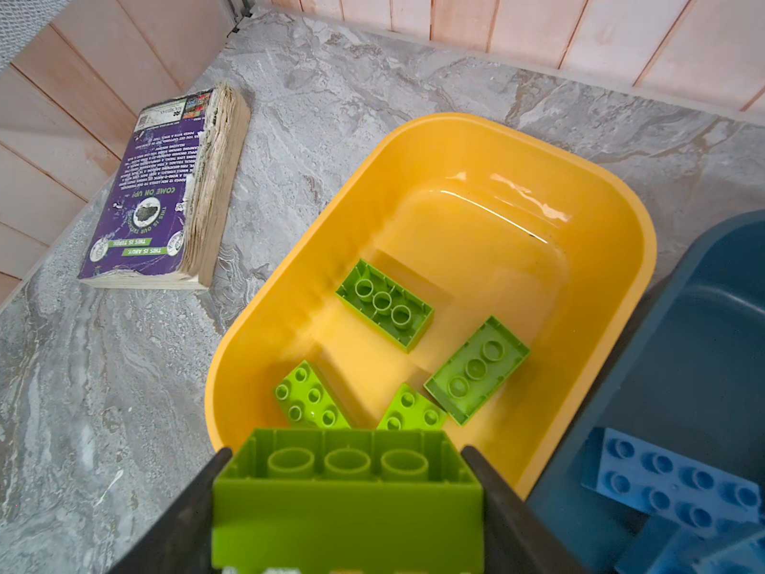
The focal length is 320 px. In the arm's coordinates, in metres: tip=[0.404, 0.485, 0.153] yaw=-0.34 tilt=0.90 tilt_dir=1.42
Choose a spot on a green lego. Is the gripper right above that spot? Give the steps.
Green lego: pixel (337, 499)
Going straight down, the gripper lands at: (341, 464)
Offset right in the image: about 0.005 m
Offset up in the image: about -0.005 m
Image right, in the arm's axes = (cos(yaw), sin(yaw)) = (cos(-0.34), sin(-0.34)) = (0.943, -0.333)
Image up, in the arm's axes = (-sin(yaw), cos(yaw)) = (0.333, 0.943)
Move = offset right * image right + offset up * image up = 0.005 * (0.943, -0.333) + (-0.005) * (0.333, 0.943) = (0.003, -0.006) m
New position = tip + move = (0.404, 0.485) + (0.003, -0.006) = (0.407, 0.479) m
Length of the move = sqrt(0.003^2 + (-0.006)^2) = 0.007 m
Lined up (within 0.02 m)? 0.007 < 0.02, so yes
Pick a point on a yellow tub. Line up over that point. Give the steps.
Yellow tub: pixel (499, 226)
Going straight down, the gripper lands at: (341, 464)
Offset right in the image: about 0.094 m
Offset up in the image: about 0.140 m
Image right, in the arm's axes = (cos(yaw), sin(yaw)) = (cos(-0.34), sin(-0.34)) = (0.943, -0.333)
Image up, in the arm's axes = (-sin(yaw), cos(yaw)) = (0.333, 0.943)
Move = offset right * image right + offset up * image up = 0.094 * (0.943, -0.333) + 0.140 * (0.333, 0.943) = (0.135, 0.101) m
New position = tip + move = (0.404, 0.485) + (0.135, 0.101) = (0.539, 0.586) m
Length of the move = sqrt(0.135^2 + 0.101^2) = 0.169 m
Already lined up (within 0.02 m)? 0.169 >= 0.02, so no
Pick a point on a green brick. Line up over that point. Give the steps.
Green brick: pixel (369, 292)
Going straight down, the gripper lands at: (341, 464)
Offset right in the image: about -0.007 m, ignoring height (the point only appears right of the landing spot because of the viewpoint)
Offset up in the image: about 0.096 m
Image right, in the arm's axes = (cos(yaw), sin(yaw)) = (cos(-0.34), sin(-0.34)) = (0.943, -0.333)
Image up, in the arm's axes = (-sin(yaw), cos(yaw)) = (0.333, 0.943)
Move = offset right * image right + offset up * image up = -0.007 * (0.943, -0.333) + 0.096 * (0.333, 0.943) = (0.025, 0.093) m
New position = tip + move = (0.404, 0.485) + (0.025, 0.093) = (0.429, 0.578) m
Length of the move = sqrt(0.025^2 + 0.093^2) = 0.096 m
Already lined up (within 0.02 m)? 0.096 >= 0.02, so no
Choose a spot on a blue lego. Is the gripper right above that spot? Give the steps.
Blue lego: pixel (665, 485)
Going straight down, the gripper lands at: (341, 464)
Offset right in the image: about 0.141 m
Offset up in the image: about -0.016 m
Image right, in the arm's axes = (cos(yaw), sin(yaw)) = (cos(-0.34), sin(-0.34)) = (0.943, -0.333)
Image up, in the arm's axes = (-sin(yaw), cos(yaw)) = (0.333, 0.943)
Move = offset right * image right + offset up * image up = 0.141 * (0.943, -0.333) + (-0.016) * (0.333, 0.943) = (0.128, -0.062) m
New position = tip + move = (0.404, 0.485) + (0.128, -0.062) = (0.532, 0.423) m
Length of the move = sqrt(0.128^2 + (-0.062)^2) = 0.142 m
Lined up (within 0.02 m)? 0.142 >= 0.02, so no
